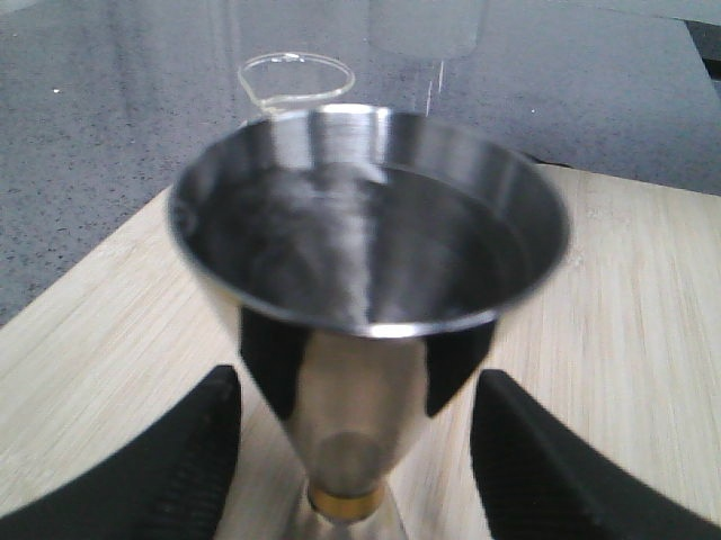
- Camera distance of the surface at column 145, row 515 (cm)? Digits only.
= 6
- How far away does the surface at column 666, row 430 sit from the point where this was shot (cm)? Digits only.
= 18
- does the surface at column 661, row 17 exceed 140cm in distance from the camera
= no
- What is the distance between the camera and the surface at column 442, row 372 (cm)? Digits only.
= 8
- What's the camera's distance to the surface at column 615, row 419 (cm)? Digits only.
= 18
- The surface at column 419, row 84 from the surface at column 615, row 419, distance (cm)? Digits only.
= 33
